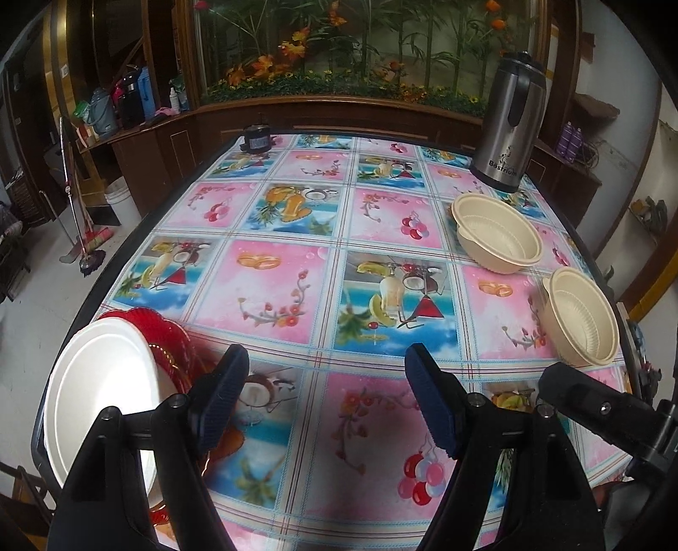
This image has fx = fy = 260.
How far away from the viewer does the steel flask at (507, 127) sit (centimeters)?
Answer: It's about 34.7 cm away.
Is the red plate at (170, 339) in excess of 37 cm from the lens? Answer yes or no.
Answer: No.
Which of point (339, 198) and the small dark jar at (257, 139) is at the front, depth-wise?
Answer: I'd say point (339, 198).
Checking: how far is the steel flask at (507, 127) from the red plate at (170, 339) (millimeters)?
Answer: Just about 606 mm.
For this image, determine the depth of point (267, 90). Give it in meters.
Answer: 1.022 m or so.
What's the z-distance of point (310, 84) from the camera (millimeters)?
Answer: That's 1012 mm.
